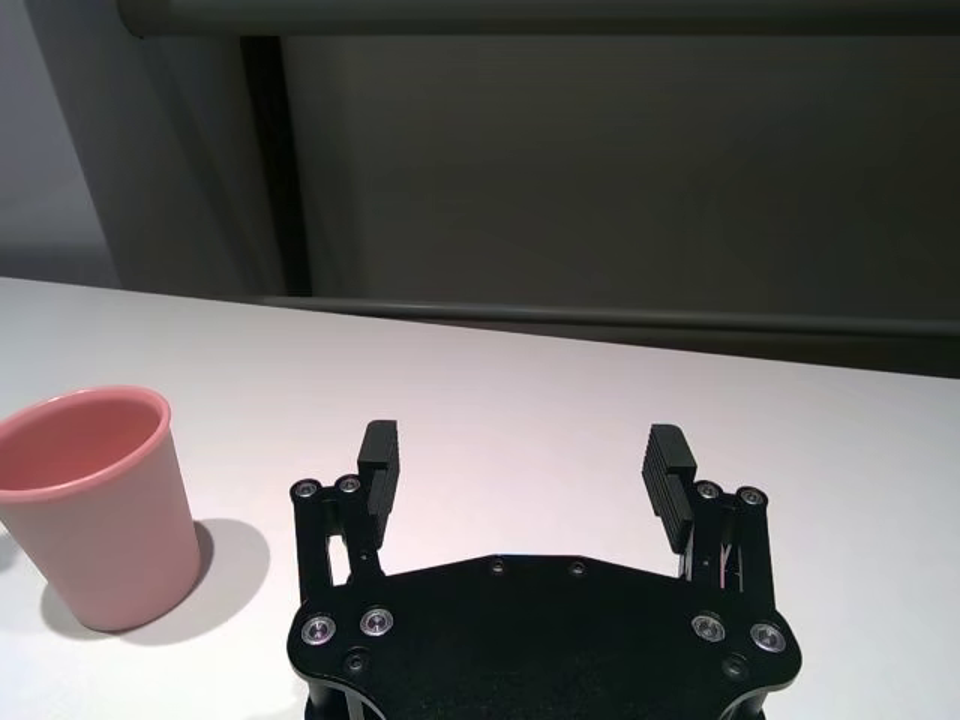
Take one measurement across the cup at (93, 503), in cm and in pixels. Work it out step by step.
Physical span ~ 10.1 cm
Edge pixels: (70, 394), (121, 630)
Span in pixels = sqrt((121 - 70)**2 + (630 - 394)**2) = 241 px
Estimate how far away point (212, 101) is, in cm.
78.0
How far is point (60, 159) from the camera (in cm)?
56.0
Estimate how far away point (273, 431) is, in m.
0.362
